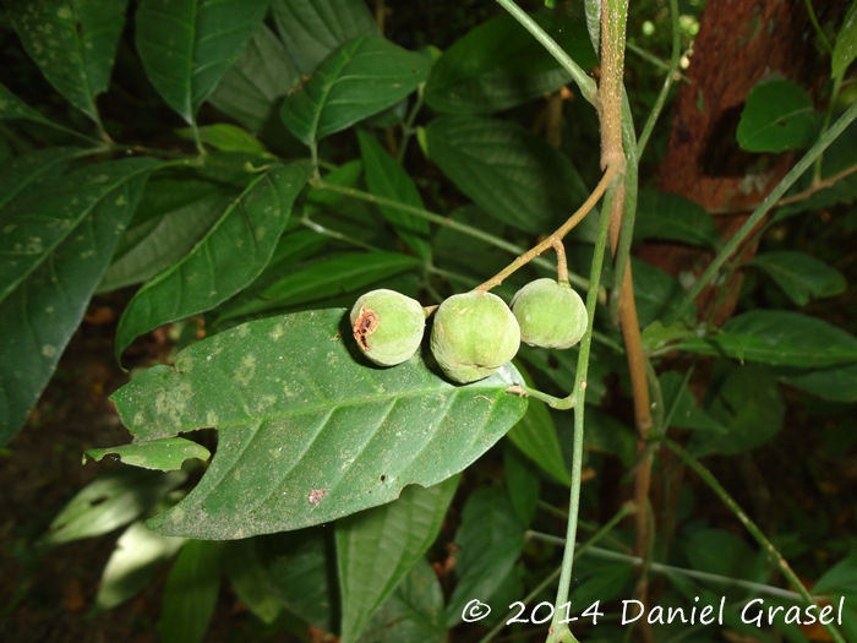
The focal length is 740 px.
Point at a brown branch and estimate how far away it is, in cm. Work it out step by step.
Position in the image: (557, 233)
Endpoints: (479, 292), (623, 165)
Span in pixels = sqrt((623 - 479)^2 + (292 - 165)^2) = 192 px
True span: about 4.8 cm
Distance from the camera = focal length * true span / span in pixels = 740 * 4.8 / 192 = 18.5 cm
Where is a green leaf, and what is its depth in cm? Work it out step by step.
Position in the image: (310, 426)
Endpoints: (134, 430), (523, 412)
Span in pixels = sqrt((523 - 134)^2 + (430 - 412)^2) = 389 px
True span: about 10.9 cm
Distance from the camera = focal length * true span / span in pixels = 740 * 10.9 / 389 = 20.7 cm
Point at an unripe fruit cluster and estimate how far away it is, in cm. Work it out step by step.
Position in the image: (468, 326)
Endpoints: (355, 336), (585, 319)
Span in pixels = sqrt((585 - 355)^2 + (336 - 319)^2) = 231 px
True span: about 5.8 cm
Distance from the camera = focal length * true span / span in pixels = 740 * 5.8 / 231 = 18.6 cm
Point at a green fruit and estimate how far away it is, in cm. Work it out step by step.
Position in the image: (474, 336)
Endpoints: (443, 371), (502, 300)
Span in pixels = sqrt((502 - 443)^2 + (371 - 300)^2) = 92 px
True span: about 2.3 cm
Distance from the camera = focal length * true span / span in pixels = 740 * 2.3 / 92 = 18.5 cm
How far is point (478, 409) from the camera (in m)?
0.205
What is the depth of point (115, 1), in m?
0.285
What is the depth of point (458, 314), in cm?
18.1
